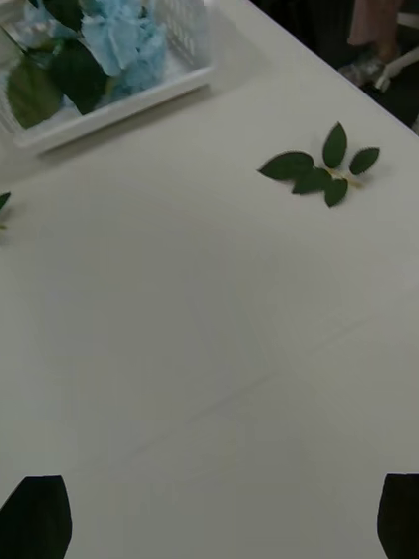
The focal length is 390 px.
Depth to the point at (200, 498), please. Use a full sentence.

The point at (200, 498) appears at a camera distance of 35.3 centimetres.

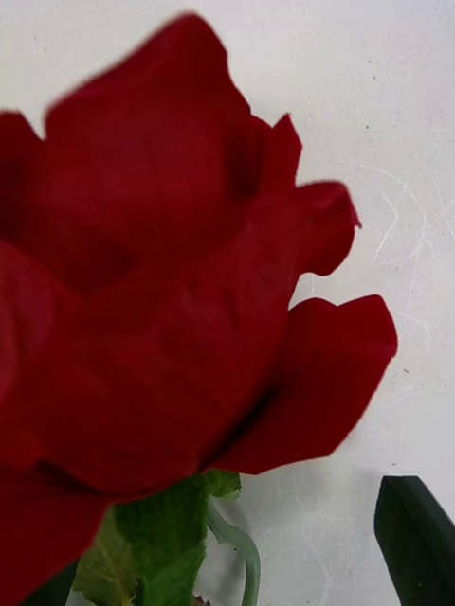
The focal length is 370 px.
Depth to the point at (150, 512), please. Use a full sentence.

The point at (150, 512) appears at a camera distance of 6.3 centimetres.

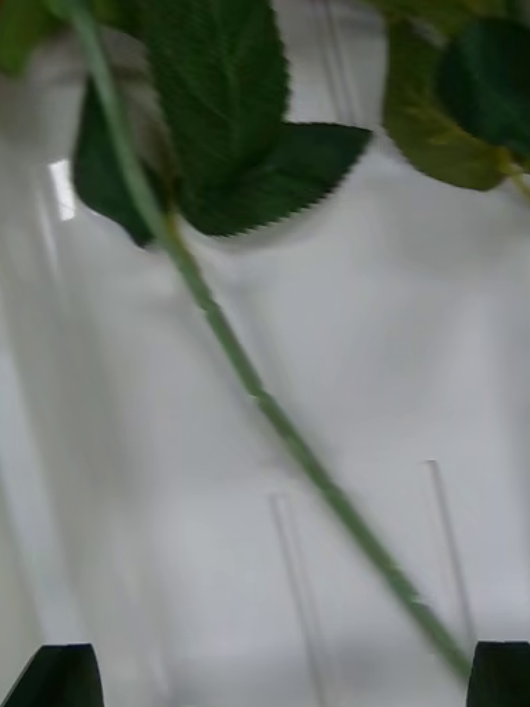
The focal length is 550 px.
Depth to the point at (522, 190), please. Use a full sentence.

The point at (522, 190) appears at a camera distance of 16.0 centimetres.

